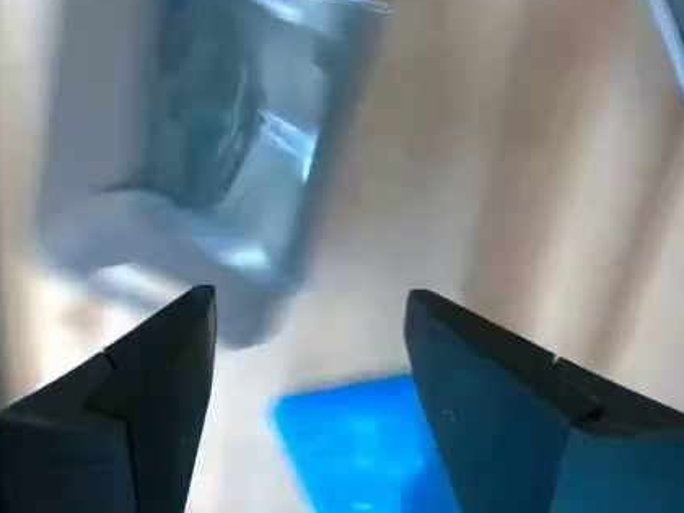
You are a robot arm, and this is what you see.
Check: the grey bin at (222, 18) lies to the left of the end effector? yep
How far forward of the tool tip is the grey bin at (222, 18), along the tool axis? Around 8.1 inches to go.
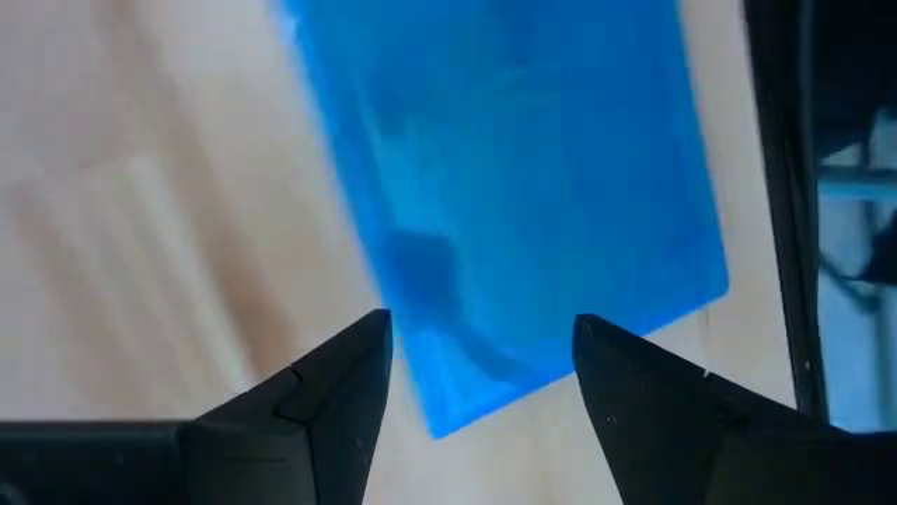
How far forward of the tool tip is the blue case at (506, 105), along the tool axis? Around 2.5 inches to go.
